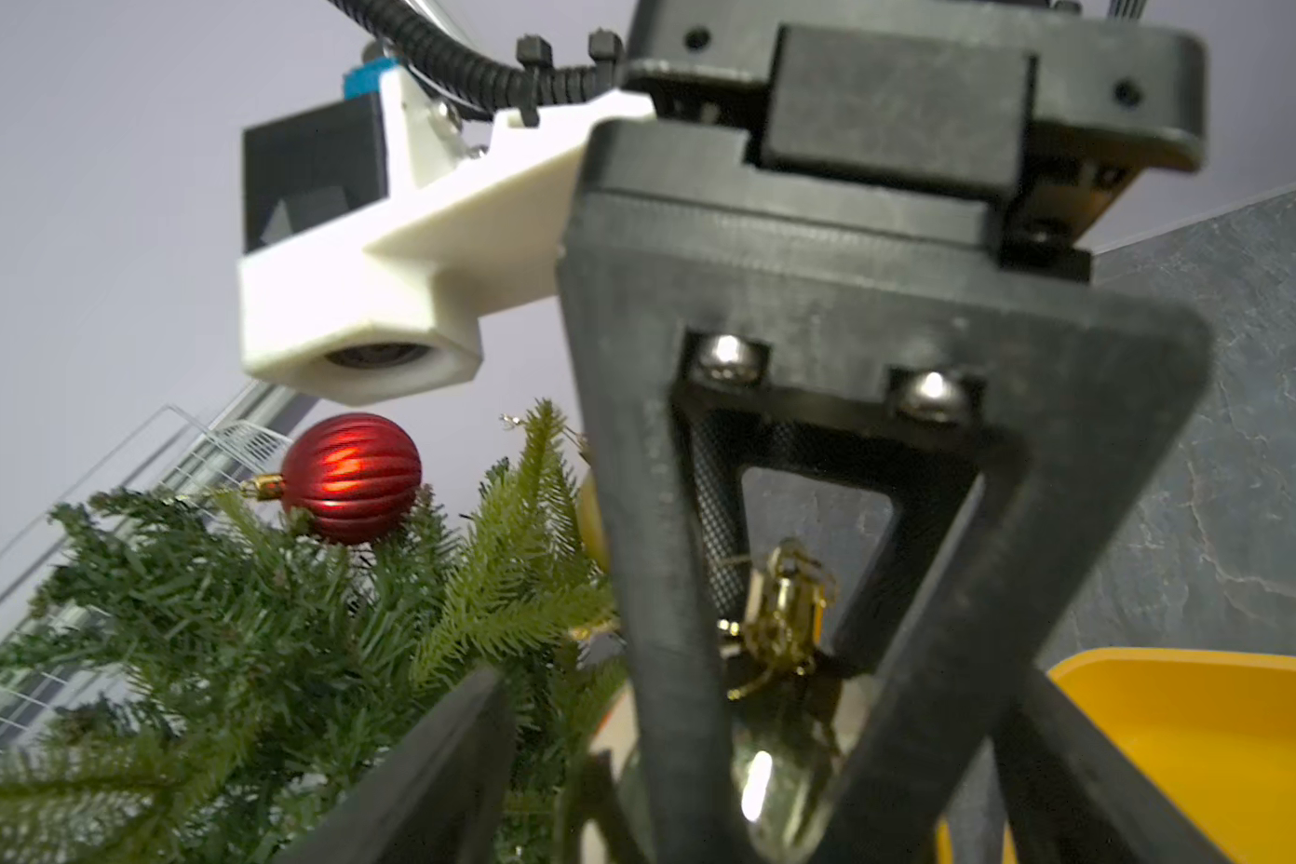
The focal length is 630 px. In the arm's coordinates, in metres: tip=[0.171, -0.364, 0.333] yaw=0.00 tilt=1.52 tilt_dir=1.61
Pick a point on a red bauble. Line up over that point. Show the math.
Red bauble: at (350, 471)
Going straight down, the gripper lands: below the image
Gap right in the image ≈ -0.194 m
Gap up in the image ≈ 0.157 m
Image right, in the arm's axes = (cos(yaw), sin(yaw)) = (cos(0.00), sin(0.00)) = (1.000, 0.000)
Image up, in the arm's axes = (-sin(yaw), cos(yaw)) = (0.000, 1.000)
Move = gap right · image right + gap up · image up = -0.194 · (1.000, 0.000) + 0.157 · (0.000, 1.000) = (-0.194, 0.157) m
Goal = tip + move = (0.171, -0.364) + (-0.194, 0.157) = (-0.023, -0.207) m
Distance to move = √((-0.194)² + 0.157²) = 0.250 m
Lined up before the move (within 0.02 m)? 0.250 ≥ 0.02, so no
